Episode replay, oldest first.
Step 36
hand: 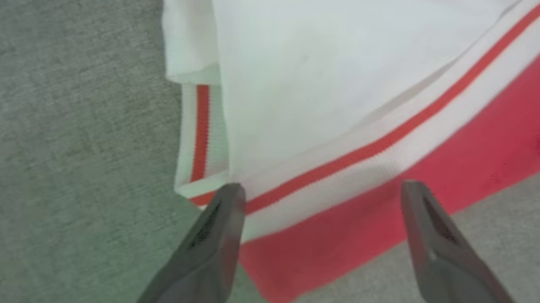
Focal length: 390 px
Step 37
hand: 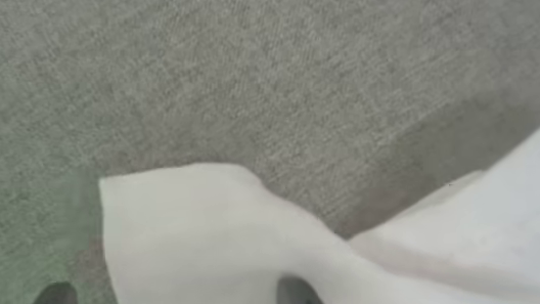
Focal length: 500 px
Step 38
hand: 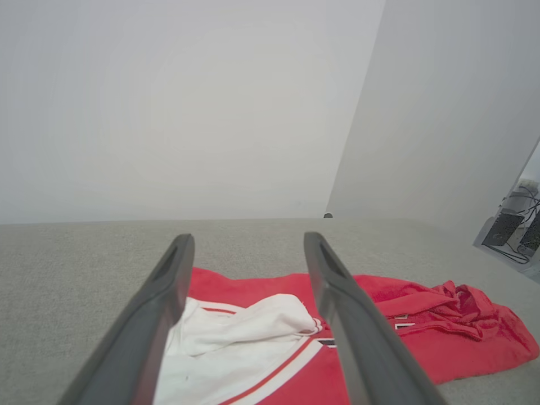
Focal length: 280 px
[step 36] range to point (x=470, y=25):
0.122 meters.
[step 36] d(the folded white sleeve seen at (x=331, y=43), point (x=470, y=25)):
0.052 meters.
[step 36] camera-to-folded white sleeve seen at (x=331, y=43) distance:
0.111 meters.
